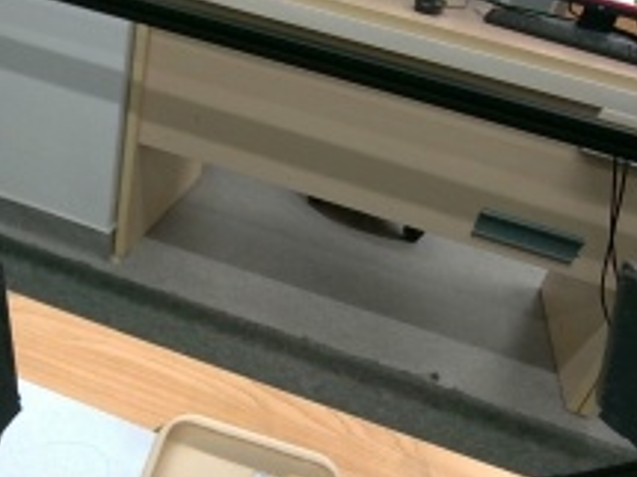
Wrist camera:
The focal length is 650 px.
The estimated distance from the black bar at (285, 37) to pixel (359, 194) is 0.5 meters.
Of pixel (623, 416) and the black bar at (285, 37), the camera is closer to pixel (623, 416).
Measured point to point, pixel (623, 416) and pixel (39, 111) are 1.6 meters apart.
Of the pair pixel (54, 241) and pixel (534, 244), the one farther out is pixel (54, 241).
